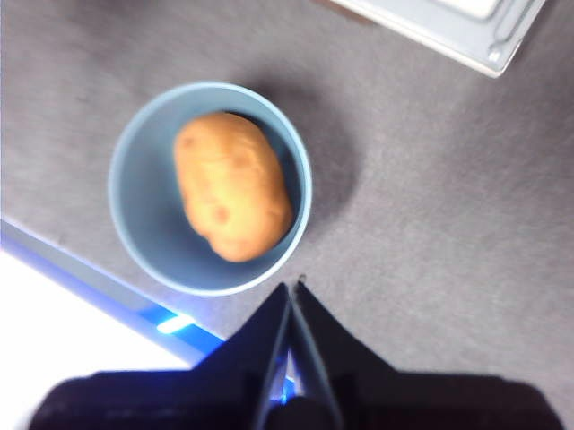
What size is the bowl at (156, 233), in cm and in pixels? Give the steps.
Real size ≈ 12.4 cm
Opposite edges: (210, 81), (210, 295)
Size in pixels = 295 - 81 = 214 px
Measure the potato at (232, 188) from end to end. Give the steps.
Real size ≈ 9.1 cm
Opposite edges: (212, 114), (251, 258)
Size in pixels = √((251 - 212)² + (258 - 114)²) = 149 px
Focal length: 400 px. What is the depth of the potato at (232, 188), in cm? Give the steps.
Distance = focal length × real size / size in pixels = 400 × 9.1 / 149 = 24.4 cm
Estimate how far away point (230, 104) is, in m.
0.253
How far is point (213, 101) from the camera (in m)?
0.250
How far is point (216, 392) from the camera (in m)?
0.054
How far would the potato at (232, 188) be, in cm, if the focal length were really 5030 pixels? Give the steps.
Distance = focal length × real size / size in pixels = 5030 × 9.1 / 149 = 307.2 cm
